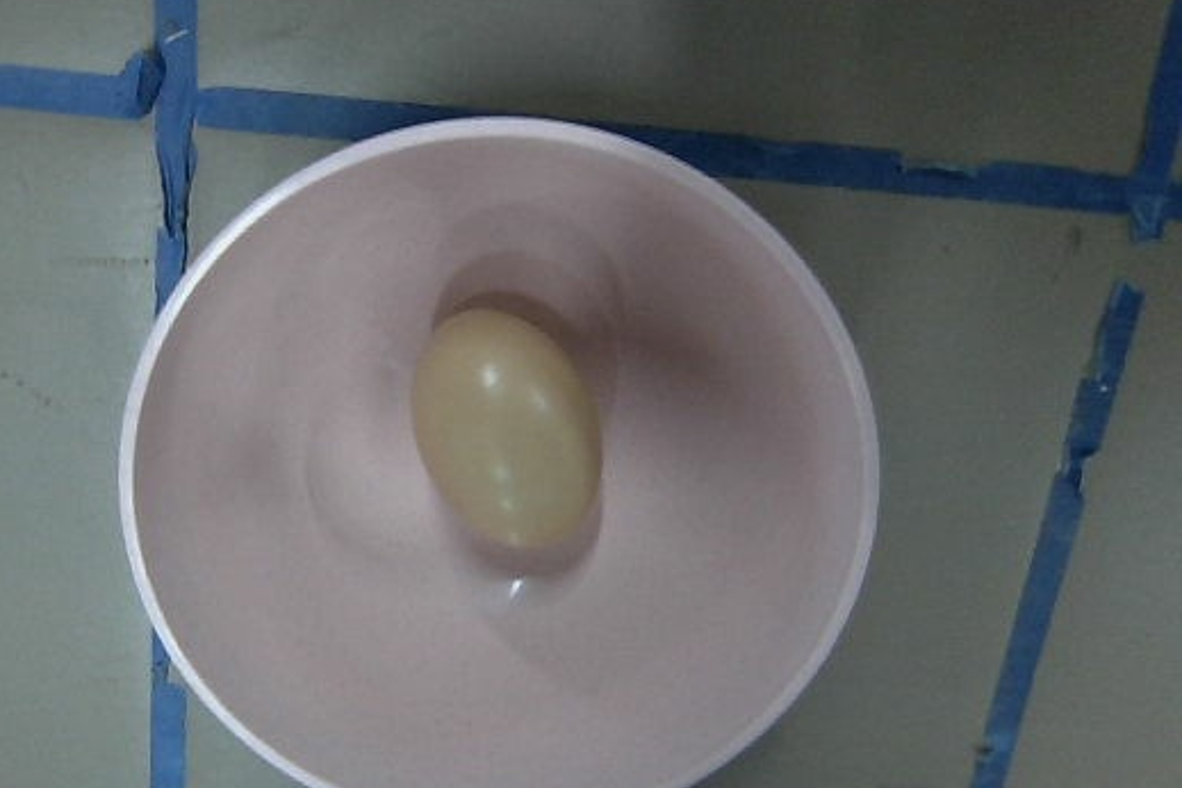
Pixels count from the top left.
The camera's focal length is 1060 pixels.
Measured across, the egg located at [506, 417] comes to 0.042 metres.
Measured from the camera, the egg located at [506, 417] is 0.239 metres away.
